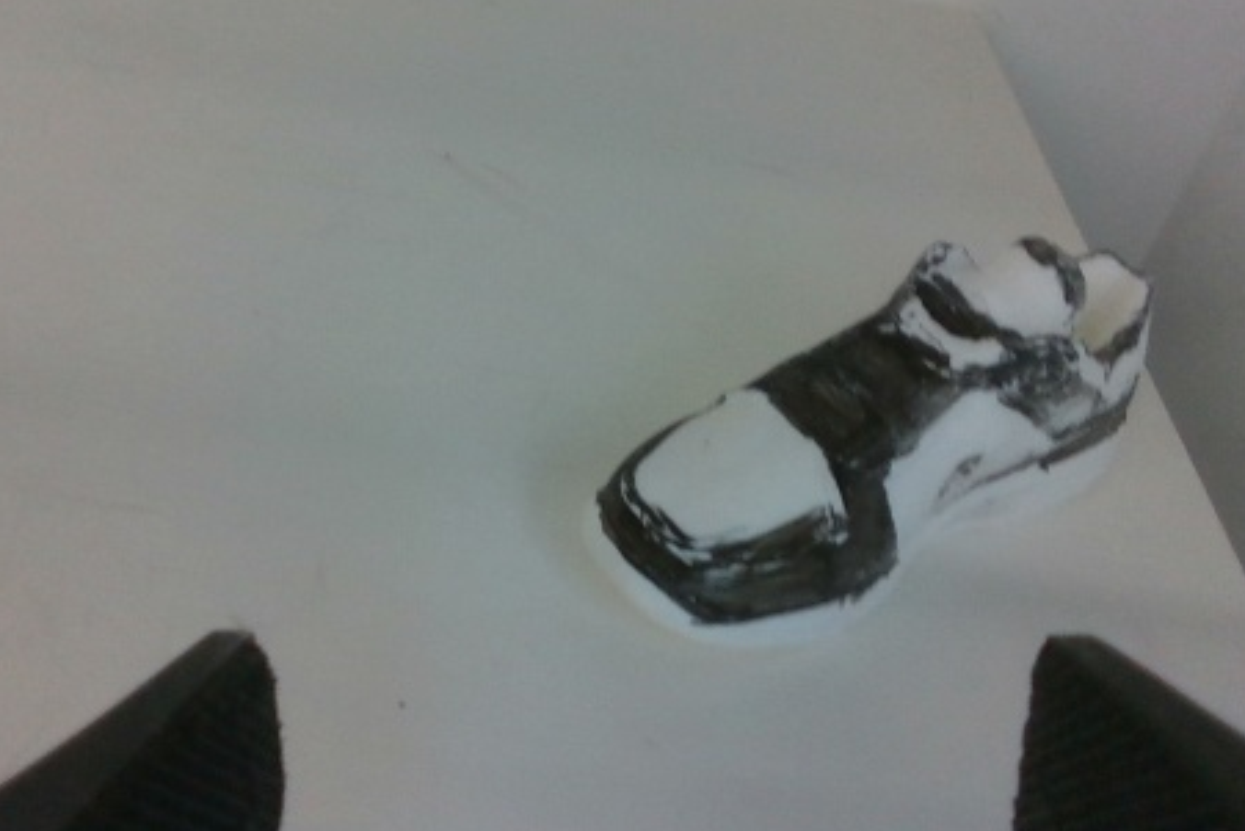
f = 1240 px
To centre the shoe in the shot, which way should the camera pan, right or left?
right

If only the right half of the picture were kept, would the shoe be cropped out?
no

